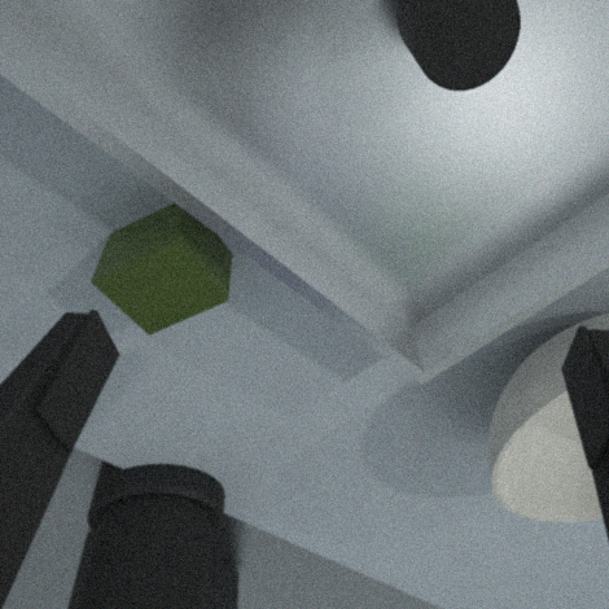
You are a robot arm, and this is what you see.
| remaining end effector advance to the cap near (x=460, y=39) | 10.8 cm. |
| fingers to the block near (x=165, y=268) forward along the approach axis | 8.2 cm. |
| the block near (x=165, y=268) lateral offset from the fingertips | 8.0 cm to the left. |
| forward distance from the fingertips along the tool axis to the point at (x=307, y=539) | 10.6 cm. |
